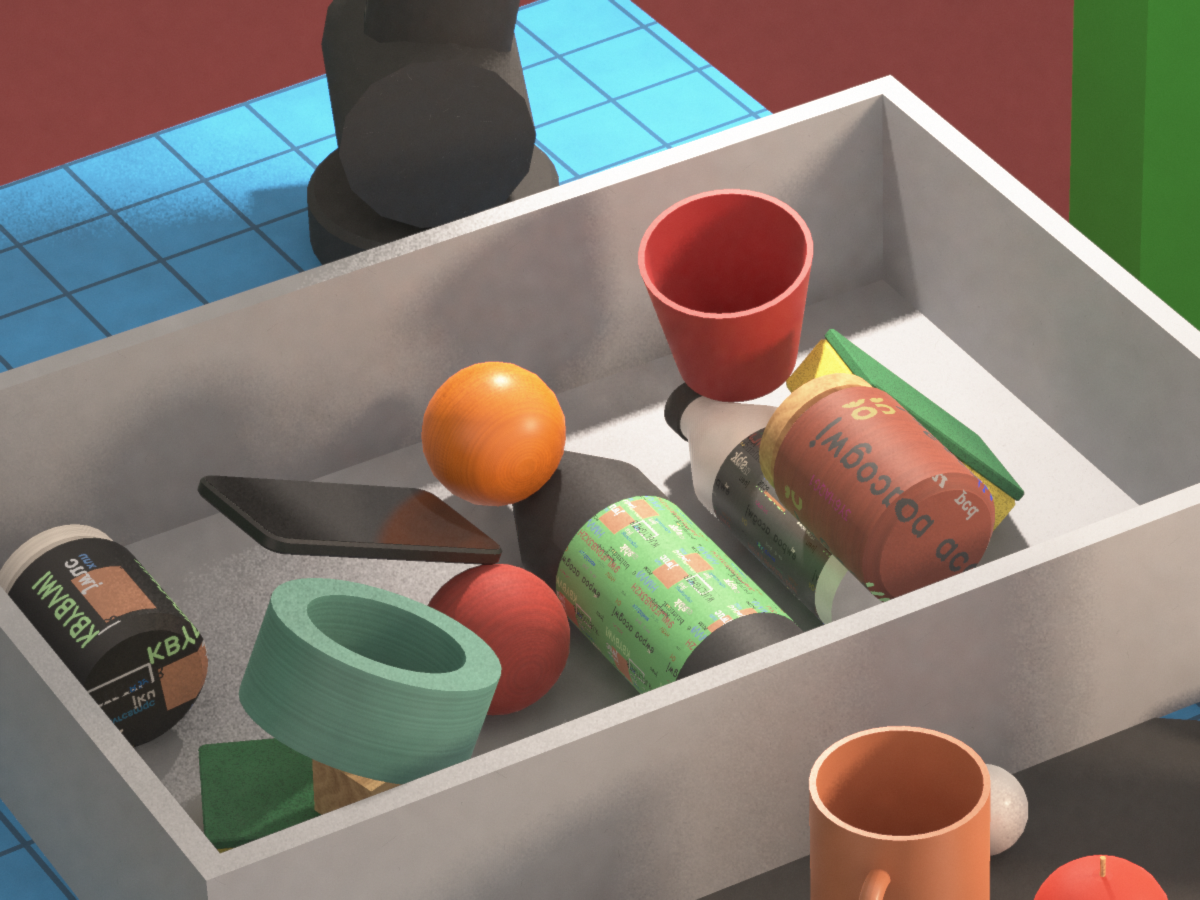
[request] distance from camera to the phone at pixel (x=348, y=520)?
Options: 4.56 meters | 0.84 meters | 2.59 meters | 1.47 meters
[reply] 2.59 meters
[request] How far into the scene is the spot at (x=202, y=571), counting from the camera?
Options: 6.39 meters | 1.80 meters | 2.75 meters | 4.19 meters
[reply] 2.75 meters
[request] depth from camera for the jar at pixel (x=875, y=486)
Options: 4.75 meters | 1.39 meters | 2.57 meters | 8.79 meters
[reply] 2.57 meters
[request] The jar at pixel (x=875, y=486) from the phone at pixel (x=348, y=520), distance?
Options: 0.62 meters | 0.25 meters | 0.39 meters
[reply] 0.25 meters
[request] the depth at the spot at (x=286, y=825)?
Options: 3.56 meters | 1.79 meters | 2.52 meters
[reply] 2.52 meters
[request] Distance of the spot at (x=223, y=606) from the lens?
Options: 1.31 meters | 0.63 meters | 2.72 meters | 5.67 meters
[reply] 2.72 meters
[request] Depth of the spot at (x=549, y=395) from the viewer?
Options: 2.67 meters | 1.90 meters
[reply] 2.67 meters
